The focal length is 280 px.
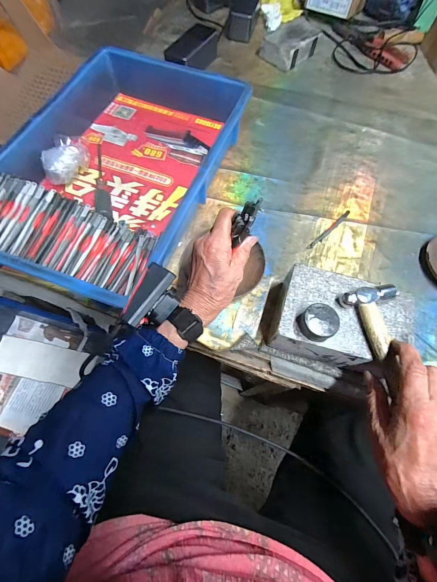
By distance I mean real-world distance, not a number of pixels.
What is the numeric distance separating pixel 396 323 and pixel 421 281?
0.446ft

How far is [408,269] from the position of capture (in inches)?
16.43

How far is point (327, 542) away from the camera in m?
0.377

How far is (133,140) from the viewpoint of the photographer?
1.646 ft

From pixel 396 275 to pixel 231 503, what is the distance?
39.2cm

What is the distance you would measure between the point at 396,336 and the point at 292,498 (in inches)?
11.87

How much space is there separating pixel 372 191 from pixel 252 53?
44.3 centimetres

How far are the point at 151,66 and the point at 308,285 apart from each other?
0.498 meters

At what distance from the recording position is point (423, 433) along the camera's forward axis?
0.227 metres

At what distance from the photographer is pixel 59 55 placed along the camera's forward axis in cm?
79.5

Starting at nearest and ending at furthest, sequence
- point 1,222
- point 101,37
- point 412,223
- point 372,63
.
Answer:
1. point 1,222
2. point 412,223
3. point 372,63
4. point 101,37

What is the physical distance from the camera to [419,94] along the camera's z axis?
23.48 inches

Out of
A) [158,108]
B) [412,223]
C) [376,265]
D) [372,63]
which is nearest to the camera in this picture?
[376,265]

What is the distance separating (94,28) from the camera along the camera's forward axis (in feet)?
5.078

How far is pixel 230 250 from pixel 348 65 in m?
0.645

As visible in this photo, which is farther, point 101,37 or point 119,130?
point 101,37

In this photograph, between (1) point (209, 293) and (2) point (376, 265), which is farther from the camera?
(2) point (376, 265)

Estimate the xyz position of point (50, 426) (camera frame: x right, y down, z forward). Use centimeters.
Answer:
(-13.8, 11.2, 23.0)

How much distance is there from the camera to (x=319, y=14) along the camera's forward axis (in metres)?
0.684

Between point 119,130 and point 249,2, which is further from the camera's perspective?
point 249,2

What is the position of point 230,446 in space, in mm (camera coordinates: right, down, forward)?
(33, 443, 795)

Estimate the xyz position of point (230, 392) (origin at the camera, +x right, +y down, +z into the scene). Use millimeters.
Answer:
(34, 298, 814)

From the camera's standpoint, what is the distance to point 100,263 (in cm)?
37.7
